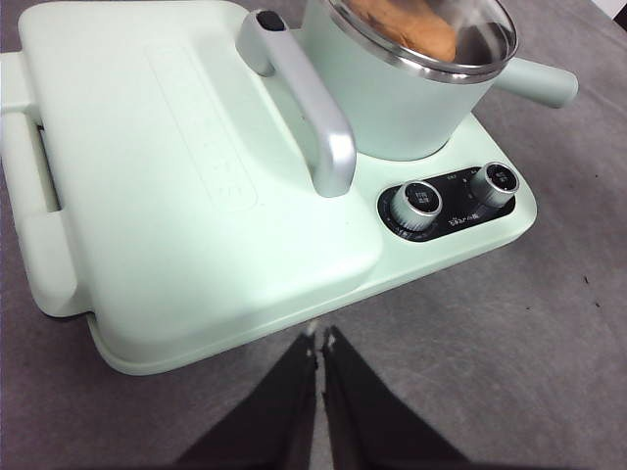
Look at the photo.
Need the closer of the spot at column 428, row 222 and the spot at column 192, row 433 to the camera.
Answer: spot at column 192, row 433
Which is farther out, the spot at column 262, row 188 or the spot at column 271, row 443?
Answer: spot at column 262, row 188
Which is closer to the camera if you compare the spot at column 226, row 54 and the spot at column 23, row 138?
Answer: spot at column 23, row 138
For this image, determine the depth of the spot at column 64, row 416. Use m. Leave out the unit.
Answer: 0.249
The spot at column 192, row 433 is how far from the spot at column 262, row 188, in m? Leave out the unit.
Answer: 0.150
